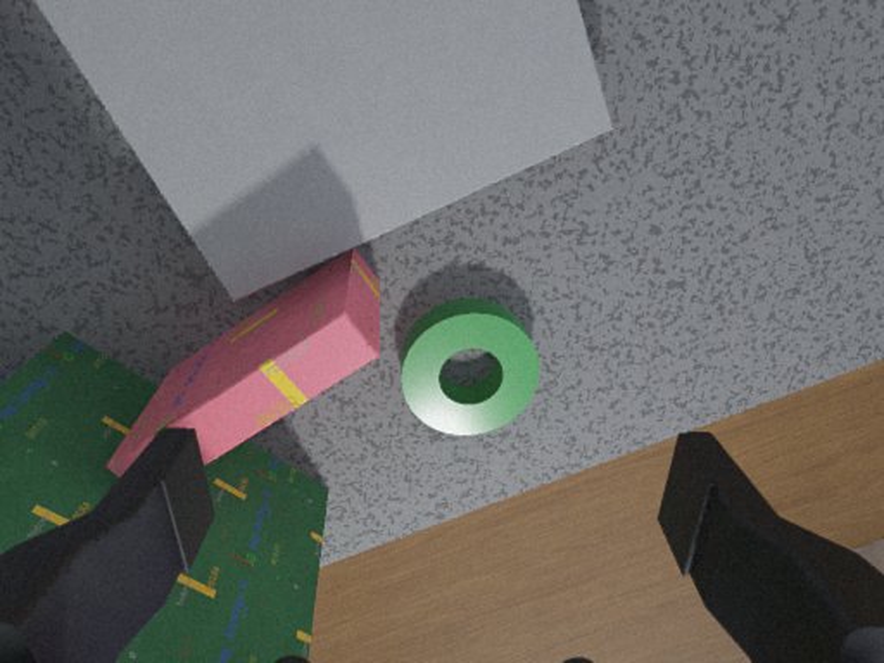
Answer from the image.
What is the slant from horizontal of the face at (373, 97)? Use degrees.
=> roughly 0 deg
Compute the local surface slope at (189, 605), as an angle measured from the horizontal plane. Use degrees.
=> roughly 90 deg
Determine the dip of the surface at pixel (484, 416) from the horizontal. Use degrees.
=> roughly 0 deg
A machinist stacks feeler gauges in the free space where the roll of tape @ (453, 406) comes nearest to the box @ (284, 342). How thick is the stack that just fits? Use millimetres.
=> roughly 27 mm
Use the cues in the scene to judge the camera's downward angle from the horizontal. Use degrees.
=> roughly 64 deg
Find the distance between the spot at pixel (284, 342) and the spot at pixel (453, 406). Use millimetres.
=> roughly 106 mm
